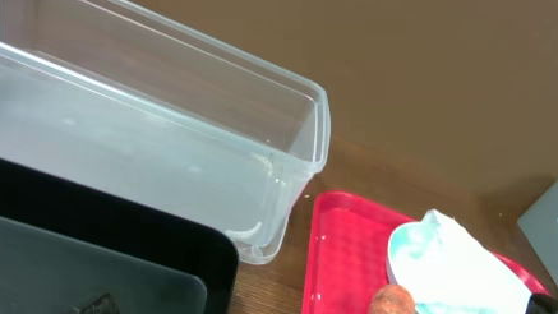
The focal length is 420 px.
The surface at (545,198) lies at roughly 22.6 inches from the camera.
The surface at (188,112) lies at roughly 19.1 inches from the camera.
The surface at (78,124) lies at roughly 12.4 inches from the camera.
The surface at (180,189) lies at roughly 13.1 inches from the camera.
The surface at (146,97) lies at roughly 19.1 inches from the camera.
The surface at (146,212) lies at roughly 11.5 inches from the camera.
